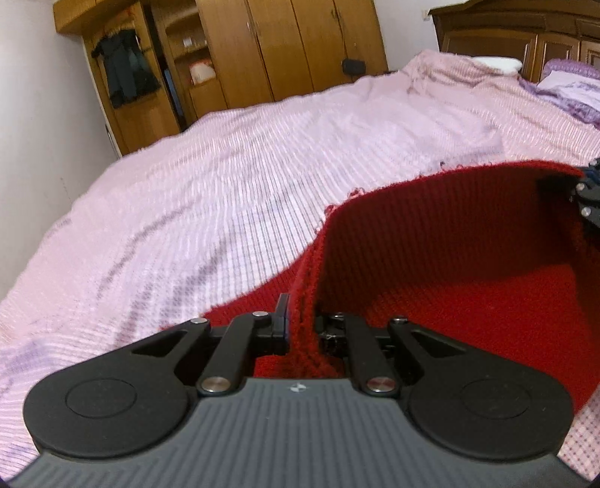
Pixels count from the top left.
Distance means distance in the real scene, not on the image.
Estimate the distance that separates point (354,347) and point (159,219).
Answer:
About 0.437 m apart.
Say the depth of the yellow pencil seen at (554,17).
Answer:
I can't spot any yellow pencil.
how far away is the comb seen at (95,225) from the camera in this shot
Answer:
This image doesn't seem to have a comb in it.
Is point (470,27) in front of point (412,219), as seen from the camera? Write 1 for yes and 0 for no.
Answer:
0
